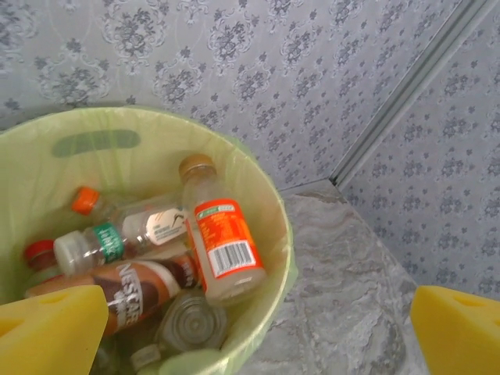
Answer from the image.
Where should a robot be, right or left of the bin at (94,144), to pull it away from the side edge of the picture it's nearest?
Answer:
right
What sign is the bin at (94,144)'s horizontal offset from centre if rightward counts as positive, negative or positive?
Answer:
negative
